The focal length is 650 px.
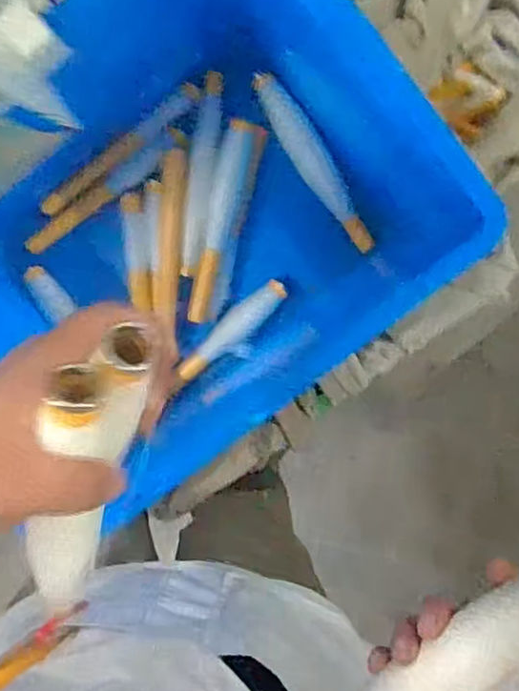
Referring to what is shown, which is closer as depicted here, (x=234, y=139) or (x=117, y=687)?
(x=117, y=687)

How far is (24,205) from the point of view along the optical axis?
0.65 metres

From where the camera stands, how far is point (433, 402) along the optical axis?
1.28 meters

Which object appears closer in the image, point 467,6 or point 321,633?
point 321,633

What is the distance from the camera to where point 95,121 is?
2.152ft

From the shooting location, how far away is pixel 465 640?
333mm

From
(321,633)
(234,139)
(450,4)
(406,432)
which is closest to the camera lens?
(321,633)

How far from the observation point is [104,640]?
494 millimetres

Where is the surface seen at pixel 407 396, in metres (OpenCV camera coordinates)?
(0.285, 0.097, 1.280)

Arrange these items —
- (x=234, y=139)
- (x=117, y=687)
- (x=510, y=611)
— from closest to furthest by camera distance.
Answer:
(x=510, y=611), (x=117, y=687), (x=234, y=139)

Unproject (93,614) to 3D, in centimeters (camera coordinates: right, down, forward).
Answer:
(-13.2, 21.3, 51.8)

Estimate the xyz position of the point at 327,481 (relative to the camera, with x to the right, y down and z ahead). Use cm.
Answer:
(13.5, 27.4, 132.8)

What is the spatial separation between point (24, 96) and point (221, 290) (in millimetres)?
318

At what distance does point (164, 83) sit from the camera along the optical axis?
651 millimetres

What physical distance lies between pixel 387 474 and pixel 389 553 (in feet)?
0.50

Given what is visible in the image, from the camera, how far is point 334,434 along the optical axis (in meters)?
1.32

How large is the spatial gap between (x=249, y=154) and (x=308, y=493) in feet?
2.76

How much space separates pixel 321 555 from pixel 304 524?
6.8cm

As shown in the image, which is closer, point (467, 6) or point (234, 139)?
point (234, 139)

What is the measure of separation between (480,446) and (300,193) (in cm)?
81.8

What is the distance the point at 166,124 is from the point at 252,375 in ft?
0.93

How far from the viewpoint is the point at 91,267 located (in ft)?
2.36

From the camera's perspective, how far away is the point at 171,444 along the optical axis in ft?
2.33
